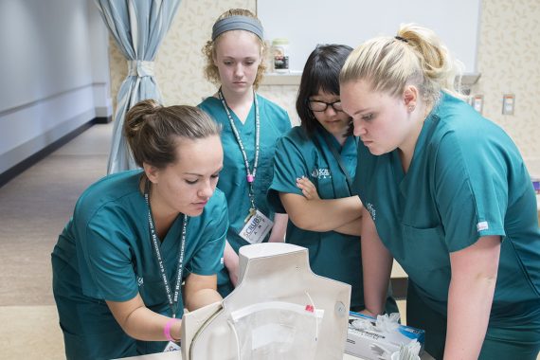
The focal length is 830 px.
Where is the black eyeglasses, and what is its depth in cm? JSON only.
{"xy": [324, 105], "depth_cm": 241.1}
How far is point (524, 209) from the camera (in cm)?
205.4
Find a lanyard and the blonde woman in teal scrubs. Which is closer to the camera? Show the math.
Lanyard: pixel (160, 259), depth ≈ 231.2 cm
Blonde woman in teal scrubs: pixel (243, 134), depth ≈ 275.7 cm
Compare the depths: 231.2 < 275.7
Closer: lanyard
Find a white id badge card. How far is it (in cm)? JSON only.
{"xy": [256, 228], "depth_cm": 273.1}
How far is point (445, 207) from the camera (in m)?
1.978
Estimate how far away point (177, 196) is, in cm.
218.6
